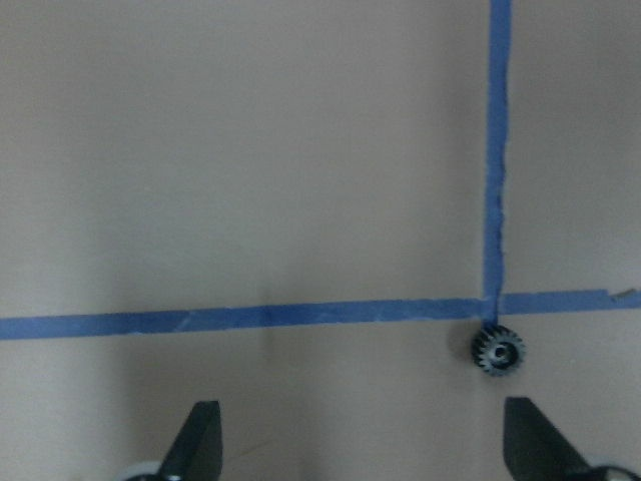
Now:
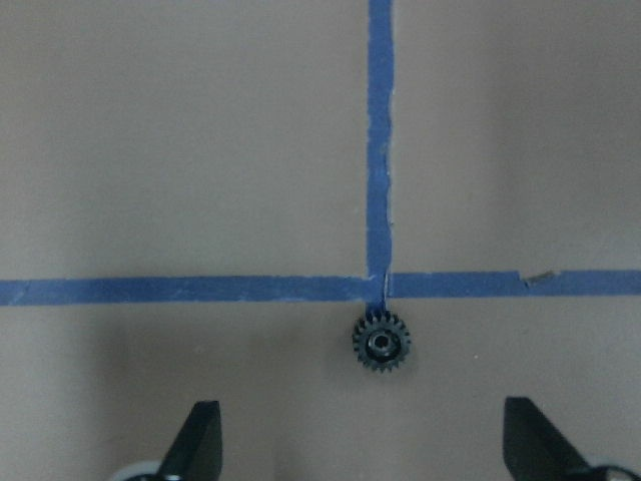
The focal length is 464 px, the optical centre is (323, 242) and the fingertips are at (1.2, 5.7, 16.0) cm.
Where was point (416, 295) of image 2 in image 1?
[523, 311]
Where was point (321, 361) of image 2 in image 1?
[446, 369]
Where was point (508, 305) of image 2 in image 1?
[599, 317]
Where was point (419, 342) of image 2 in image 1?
[528, 351]
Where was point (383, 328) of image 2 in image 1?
[502, 340]
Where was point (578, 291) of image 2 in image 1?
out of view
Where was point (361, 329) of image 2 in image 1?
[484, 342]
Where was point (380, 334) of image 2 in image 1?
[499, 345]
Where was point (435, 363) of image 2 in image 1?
[542, 368]
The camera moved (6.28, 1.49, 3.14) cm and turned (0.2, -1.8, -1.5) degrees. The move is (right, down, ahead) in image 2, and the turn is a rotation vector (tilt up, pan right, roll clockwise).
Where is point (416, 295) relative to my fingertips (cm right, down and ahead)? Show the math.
Same point in image 1: (523, 311)
Lens distortion: small
Without the rotation = (523, 311) rotated by (-0.2, 1.8, 1.5) degrees = (539, 319)
Parallax in x = 539 - 416 = 123 px
Pixels from centre = 539 - 323 = 216 px
Depth = (focal length * move right - pixels from centre * move ahead) / parallax = (464 * 6.28 - 216 * 3.14) / 123 = (2913.92 - 678.24) / 123 = 2235.68 / 123 = 18.2 cm
Right of the camera = (x - centre x) * depth / focal length = (416 - 323) * 18.2 / 464 = 3.6 cm
Down from the camera = (y - centre y) * depth / focal length = (295 - 242) * 18.2 / 464 = 2.1 cm
From the fingertips = (right, down, depth) - fingertips = (3.6, 2.1, 18.2) - (1.2, 5.7, 16.0) = (2.4, -3.6, 2.2) cm
Between the fingers? no
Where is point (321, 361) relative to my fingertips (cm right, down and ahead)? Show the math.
Same point in image 1: (446, 369)
Lens distortion: small
Without the rotation = (446, 369) rotated by (-0.2, 1.8, 1.5) degrees = (458, 375)
Parallax in x = 458 - 321 = 137 px
Pixels from centre = 458 - 323 = 135 px
Depth = (focal length * move right - pixels from centre * move ahead) / parallax = (464 * 6.28 - 135 * 3.14) / 137 = (2913.92 - 423.9) / 137 = 2490.02 / 137 = 18.2 cm
Right of the camera = (x - centre x) * depth / focal length = (321 - 323) * 18.2 / 464 = -0.1 cm
Down from the camera = (y - centre y) * depth / focal length = (361 - 242) * 18.2 / 464 = 4.7 cm
From the fingertips = (right, down, depth) - fingertips = (-0.1, 4.7, 18.2) - (1.2, 5.7, 16.0) = (-1.3, -1.0, 2.2) cm
Between the fingers? no
